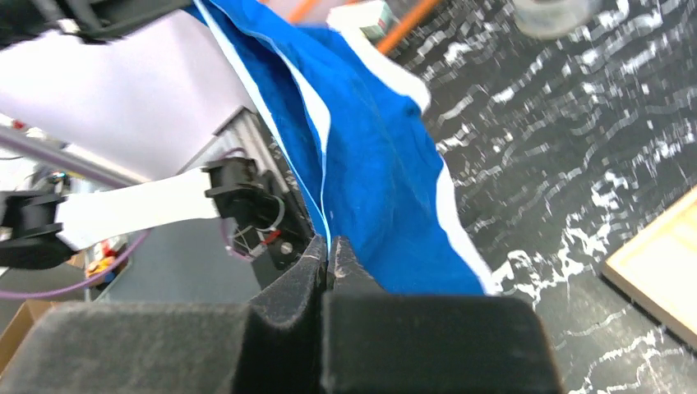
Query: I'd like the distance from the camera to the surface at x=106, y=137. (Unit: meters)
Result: around 0.699 meters
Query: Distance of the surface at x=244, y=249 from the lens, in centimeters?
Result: around 63.6 centimeters
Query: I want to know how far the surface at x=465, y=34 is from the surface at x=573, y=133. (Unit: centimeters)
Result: around 24.8 centimeters
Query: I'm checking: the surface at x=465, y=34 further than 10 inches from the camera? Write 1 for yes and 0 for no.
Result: 1
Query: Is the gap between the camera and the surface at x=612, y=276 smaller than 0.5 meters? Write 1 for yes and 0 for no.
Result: 1
